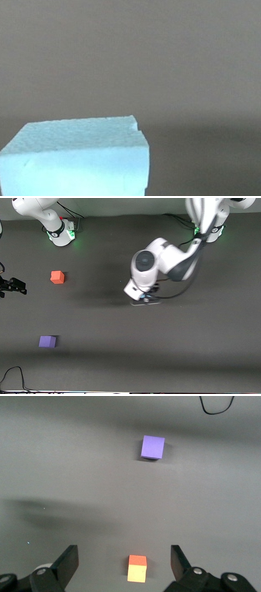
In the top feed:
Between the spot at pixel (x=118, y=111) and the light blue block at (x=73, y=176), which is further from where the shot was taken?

The spot at pixel (x=118, y=111).

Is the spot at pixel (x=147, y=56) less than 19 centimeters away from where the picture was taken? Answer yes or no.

No.

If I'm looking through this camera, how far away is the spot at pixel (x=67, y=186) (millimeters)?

About 119 millimeters.

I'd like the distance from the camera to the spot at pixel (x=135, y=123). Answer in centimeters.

About 15.1 centimeters.

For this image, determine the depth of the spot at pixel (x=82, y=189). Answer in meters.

About 0.120 meters.

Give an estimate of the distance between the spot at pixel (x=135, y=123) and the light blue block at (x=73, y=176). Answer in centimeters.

About 4.3 centimeters.

